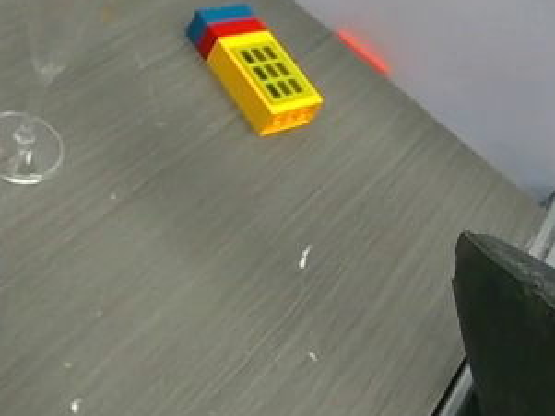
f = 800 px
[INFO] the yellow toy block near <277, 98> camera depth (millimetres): 726
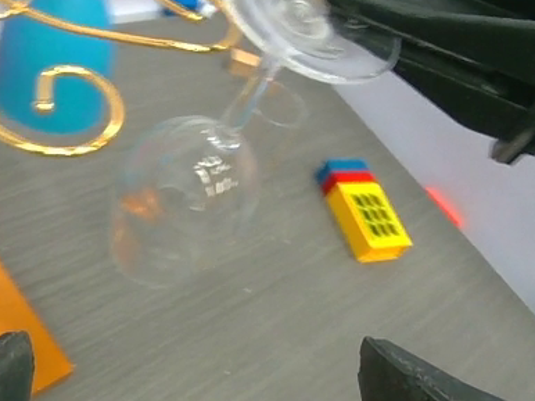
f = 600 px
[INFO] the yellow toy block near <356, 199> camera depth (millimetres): 748
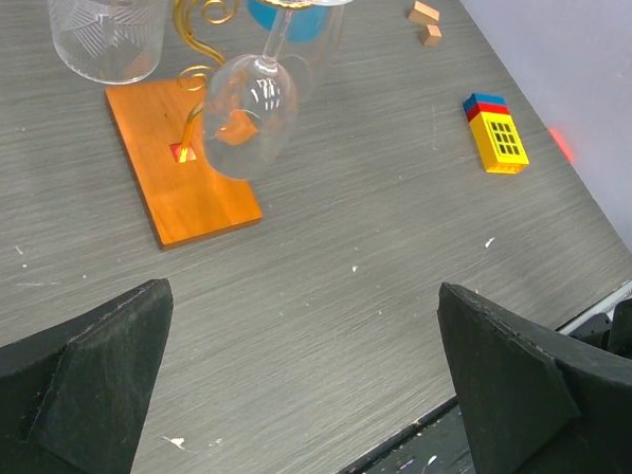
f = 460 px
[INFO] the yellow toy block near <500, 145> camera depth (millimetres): 729
